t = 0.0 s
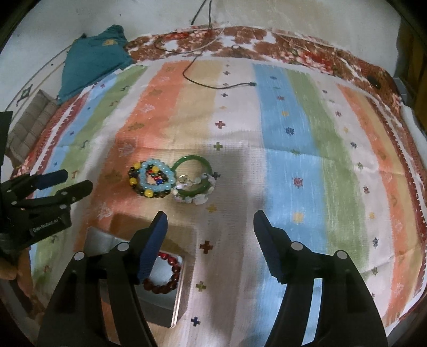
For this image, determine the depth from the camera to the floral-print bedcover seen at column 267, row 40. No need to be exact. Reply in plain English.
From where the picture was taken, the floral-print bedcover seen at column 267, row 40 is about 21 in away.

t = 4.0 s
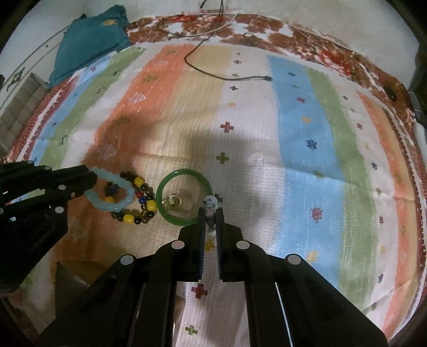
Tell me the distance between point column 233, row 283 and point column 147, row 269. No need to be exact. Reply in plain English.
Taking depth into account, point column 233, row 283 and point column 147, row 269 are 5 in apart.

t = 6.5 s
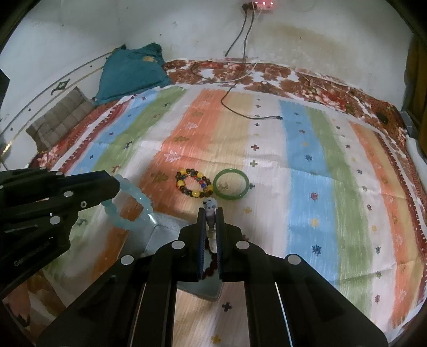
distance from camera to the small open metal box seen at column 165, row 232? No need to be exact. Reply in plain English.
From the lens, the small open metal box seen at column 165, row 232 is about 10 in away.

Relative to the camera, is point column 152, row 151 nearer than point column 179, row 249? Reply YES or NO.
NO.

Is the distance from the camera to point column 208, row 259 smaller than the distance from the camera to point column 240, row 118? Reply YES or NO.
YES.

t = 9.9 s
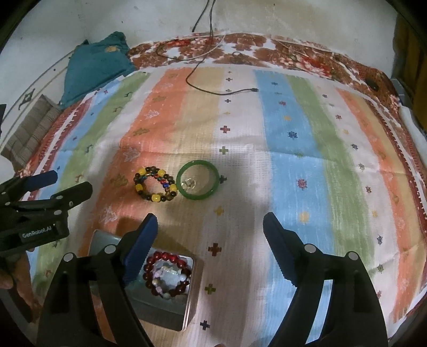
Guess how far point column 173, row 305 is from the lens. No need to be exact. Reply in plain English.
Along the camera's viewing axis, point column 173, row 305 is 7 in out.

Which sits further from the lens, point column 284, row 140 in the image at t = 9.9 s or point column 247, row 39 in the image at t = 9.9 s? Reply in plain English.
Of point column 247, row 39 in the image at t = 9.9 s and point column 284, row 140 in the image at t = 9.9 s, the one farther from the camera is point column 247, row 39 in the image at t = 9.9 s.

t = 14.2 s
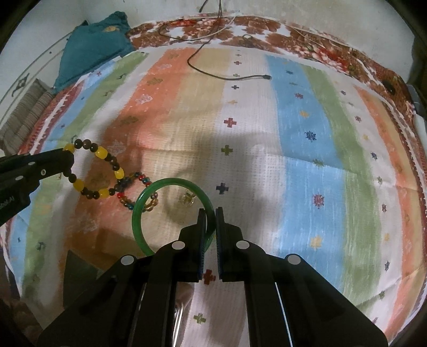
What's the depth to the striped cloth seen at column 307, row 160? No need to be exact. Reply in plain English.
The estimated depth of the striped cloth seen at column 307, row 160 from the camera is 9 in.

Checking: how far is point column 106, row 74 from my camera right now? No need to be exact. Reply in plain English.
The camera is separated from point column 106, row 74 by 15 in.

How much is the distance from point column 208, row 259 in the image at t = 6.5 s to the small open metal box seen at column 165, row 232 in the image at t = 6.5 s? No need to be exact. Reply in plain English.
Point column 208, row 259 in the image at t = 6.5 s and the small open metal box seen at column 165, row 232 in the image at t = 6.5 s sit about 3 in from each other.

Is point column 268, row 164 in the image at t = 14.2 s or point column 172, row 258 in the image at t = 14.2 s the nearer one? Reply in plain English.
The nearer to the camera, of point column 268, row 164 in the image at t = 14.2 s and point column 172, row 258 in the image at t = 14.2 s, is point column 172, row 258 in the image at t = 14.2 s.

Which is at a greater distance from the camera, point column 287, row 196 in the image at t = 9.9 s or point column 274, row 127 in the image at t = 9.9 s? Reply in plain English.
Looking at point column 287, row 196 in the image at t = 9.9 s and point column 274, row 127 in the image at t = 9.9 s, the one further back is point column 274, row 127 in the image at t = 9.9 s.

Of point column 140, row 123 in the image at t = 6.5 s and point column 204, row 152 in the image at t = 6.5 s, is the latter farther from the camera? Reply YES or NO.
NO.

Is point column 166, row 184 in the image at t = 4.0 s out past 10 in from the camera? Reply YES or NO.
NO.

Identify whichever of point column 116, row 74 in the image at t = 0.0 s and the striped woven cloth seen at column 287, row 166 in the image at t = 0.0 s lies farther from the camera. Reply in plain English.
Measured from the camera, the farther of point column 116, row 74 in the image at t = 0.0 s and the striped woven cloth seen at column 287, row 166 in the image at t = 0.0 s is point column 116, row 74 in the image at t = 0.0 s.

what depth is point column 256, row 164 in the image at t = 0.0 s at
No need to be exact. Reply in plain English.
Point column 256, row 164 in the image at t = 0.0 s has a depth from the camera of 11 in.

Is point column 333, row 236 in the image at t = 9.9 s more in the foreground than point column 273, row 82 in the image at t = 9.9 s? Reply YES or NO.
YES.

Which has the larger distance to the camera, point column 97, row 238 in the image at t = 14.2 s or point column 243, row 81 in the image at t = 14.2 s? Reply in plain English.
Of the two, point column 97, row 238 in the image at t = 14.2 s and point column 243, row 81 in the image at t = 14.2 s, the farther is point column 243, row 81 in the image at t = 14.2 s.

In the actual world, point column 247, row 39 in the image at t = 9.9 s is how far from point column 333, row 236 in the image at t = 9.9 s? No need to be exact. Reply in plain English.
The estimated distance from point column 333, row 236 in the image at t = 9.9 s to point column 247, row 39 in the image at t = 9.9 s is 34 in.

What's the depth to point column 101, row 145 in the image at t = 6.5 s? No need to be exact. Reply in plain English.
Measured from the camera, point column 101, row 145 in the image at t = 6.5 s is 17 in away.

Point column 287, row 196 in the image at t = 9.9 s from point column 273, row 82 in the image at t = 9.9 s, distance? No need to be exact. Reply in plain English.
As the crow flies, point column 287, row 196 in the image at t = 9.9 s to point column 273, row 82 in the image at t = 9.9 s is 15 in.

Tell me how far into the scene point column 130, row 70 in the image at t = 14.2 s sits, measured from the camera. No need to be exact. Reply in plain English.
Point column 130, row 70 in the image at t = 14.2 s lies at roughly 15 in from the camera.

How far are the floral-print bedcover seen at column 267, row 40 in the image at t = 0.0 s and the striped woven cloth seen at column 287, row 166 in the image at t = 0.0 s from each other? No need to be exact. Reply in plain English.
The actual distance between the floral-print bedcover seen at column 267, row 40 in the image at t = 0.0 s and the striped woven cloth seen at column 287, row 166 in the image at t = 0.0 s is close to 26 in.

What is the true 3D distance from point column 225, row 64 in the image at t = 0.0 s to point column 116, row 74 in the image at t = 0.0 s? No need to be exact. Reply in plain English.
Point column 116, row 74 in the image at t = 0.0 s lies at a distance from point column 225, row 64 in the image at t = 0.0 s of about 17 in.

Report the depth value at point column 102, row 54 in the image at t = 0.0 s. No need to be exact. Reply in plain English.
The distance between the lens and point column 102, row 54 in the image at t = 0.0 s is 19 in.

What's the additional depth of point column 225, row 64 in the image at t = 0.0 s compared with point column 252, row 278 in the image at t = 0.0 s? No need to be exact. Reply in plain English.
The difference in camera distance, point column 225, row 64 in the image at t = 0.0 s minus point column 252, row 278 in the image at t = 0.0 s, is 11 in.

